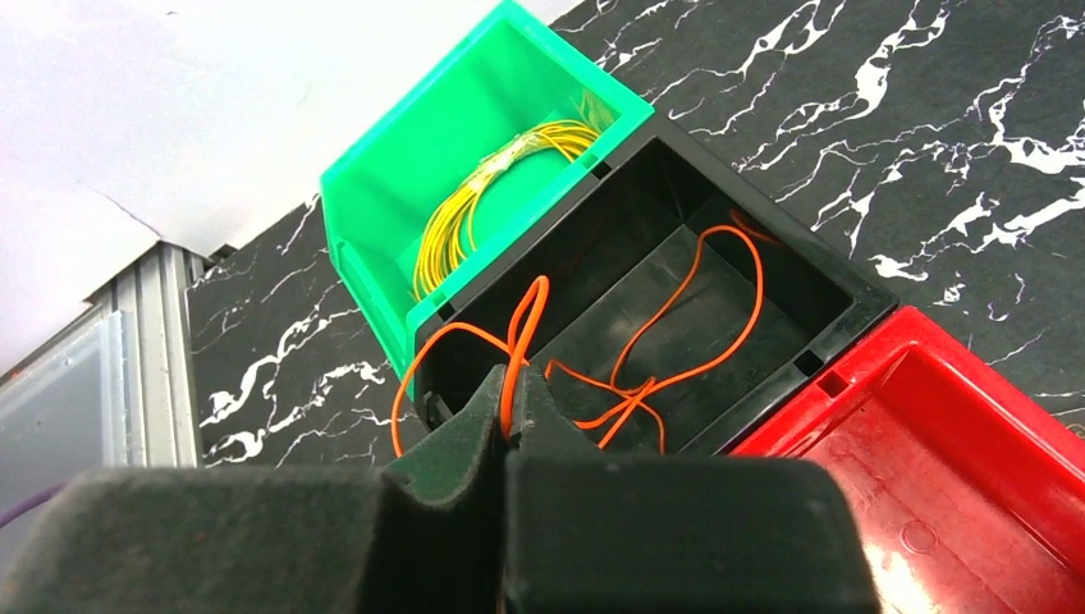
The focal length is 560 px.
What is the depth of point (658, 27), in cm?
34.8
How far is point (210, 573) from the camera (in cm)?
2.9
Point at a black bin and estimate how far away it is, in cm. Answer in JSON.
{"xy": [612, 243], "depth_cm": 26.8}
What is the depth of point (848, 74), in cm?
28.9
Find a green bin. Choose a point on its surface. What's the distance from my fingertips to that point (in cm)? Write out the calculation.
Where the fingertips would meet: at (514, 378), depth ≈ 14.9 cm
Green bin: at (513, 79), depth ≈ 31.3 cm
Forward = object depth - fingertip depth = 31.3 - 14.9 = 16.4 cm
Right of the fingertips ≈ -0.9 cm
Down from the fingertips ≈ -14.9 cm
Total distance = √(forward² + right² + down²) = √(16.4² + (-0.9)² + (-14.9)²) = 22.2 cm
